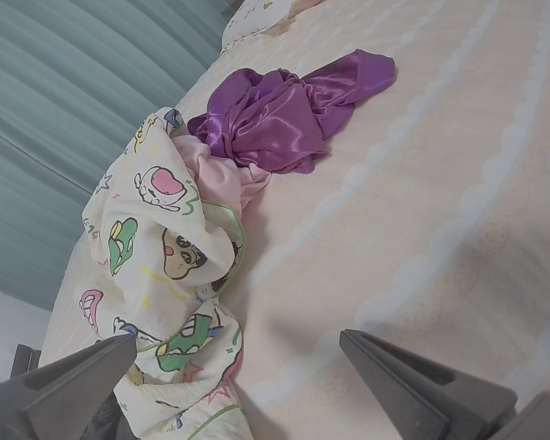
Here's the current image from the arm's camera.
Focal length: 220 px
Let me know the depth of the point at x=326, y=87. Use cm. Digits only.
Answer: 20.7
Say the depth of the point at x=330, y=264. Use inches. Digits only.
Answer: 5.6
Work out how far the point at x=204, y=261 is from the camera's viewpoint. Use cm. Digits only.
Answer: 14.8
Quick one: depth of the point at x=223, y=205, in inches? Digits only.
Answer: 6.5
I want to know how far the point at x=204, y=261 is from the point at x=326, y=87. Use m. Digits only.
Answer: 0.201
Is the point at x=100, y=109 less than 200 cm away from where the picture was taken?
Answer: Yes
